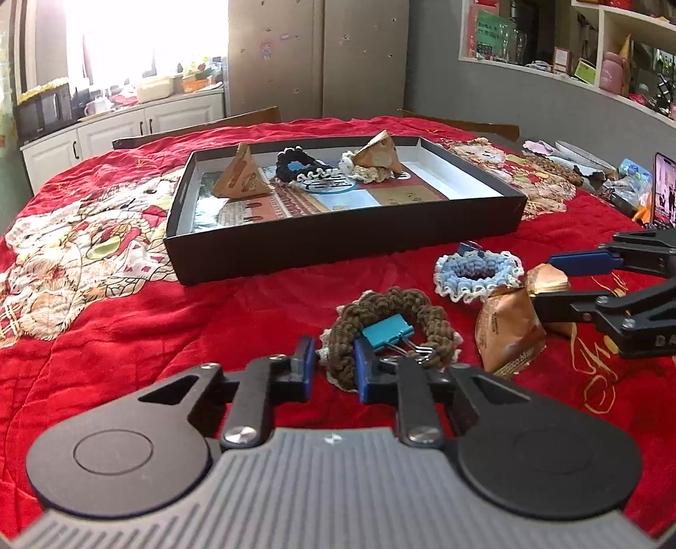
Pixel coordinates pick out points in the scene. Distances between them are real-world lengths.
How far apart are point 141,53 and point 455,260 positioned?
2.317 meters

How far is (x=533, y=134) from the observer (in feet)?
3.045

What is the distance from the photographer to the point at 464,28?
3.359ft

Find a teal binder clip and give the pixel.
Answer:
[387, 332]

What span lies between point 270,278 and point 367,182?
188 millimetres

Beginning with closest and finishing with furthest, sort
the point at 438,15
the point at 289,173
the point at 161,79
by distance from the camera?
the point at 289,173 < the point at 438,15 < the point at 161,79

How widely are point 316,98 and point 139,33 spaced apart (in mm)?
1424

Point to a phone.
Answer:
(665,190)

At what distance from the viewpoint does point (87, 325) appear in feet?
0.542

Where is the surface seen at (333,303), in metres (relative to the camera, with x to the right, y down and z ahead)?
(-0.001, 0.023, 0.201)

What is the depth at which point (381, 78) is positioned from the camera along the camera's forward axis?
1394 mm

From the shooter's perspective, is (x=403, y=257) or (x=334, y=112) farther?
(x=334, y=112)

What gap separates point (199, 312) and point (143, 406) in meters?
0.130

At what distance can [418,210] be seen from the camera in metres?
0.231

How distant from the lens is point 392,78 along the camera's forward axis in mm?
1409

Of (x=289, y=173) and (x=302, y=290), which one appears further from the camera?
(x=289, y=173)

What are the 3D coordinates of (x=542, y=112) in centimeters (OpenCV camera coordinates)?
(75.8, -56.8, 85.7)

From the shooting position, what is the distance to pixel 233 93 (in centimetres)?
120.3

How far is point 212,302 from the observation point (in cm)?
19.5

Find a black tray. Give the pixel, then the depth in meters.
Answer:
(338, 236), 0.223 meters
